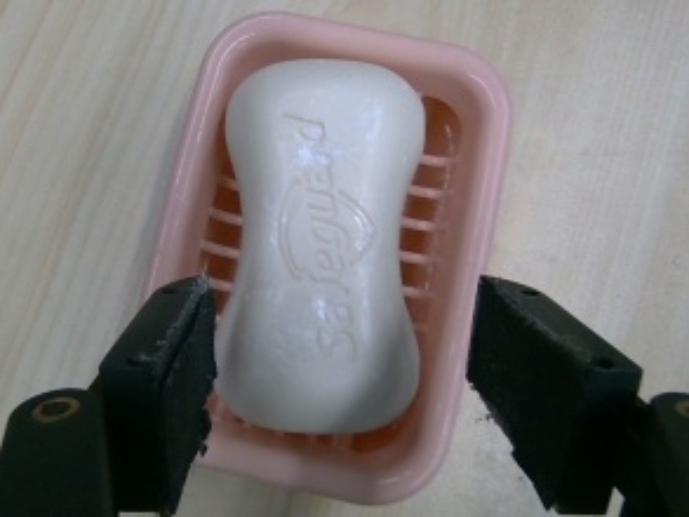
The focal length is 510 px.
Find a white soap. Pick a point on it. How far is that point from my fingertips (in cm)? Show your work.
Where the fingertips would meet: pixel (342, 316), depth ≈ 11.4 cm
White soap: pixel (325, 247), depth ≈ 11.6 cm
Forward = object depth − fingertip depth = 11.6 − 11.4 = 0.2 cm
Right of the fingertips ≈ -0.4 cm
Down from the fingertips ≈ -1.5 cm
Distance = √(forward² + right² + down²) = √(0.2² + (-0.4)² + (-1.5)²) = 1.6 cm
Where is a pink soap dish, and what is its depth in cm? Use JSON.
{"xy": [487, 151], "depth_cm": 13.3}
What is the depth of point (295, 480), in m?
0.13
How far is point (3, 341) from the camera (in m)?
0.17
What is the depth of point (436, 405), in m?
0.13
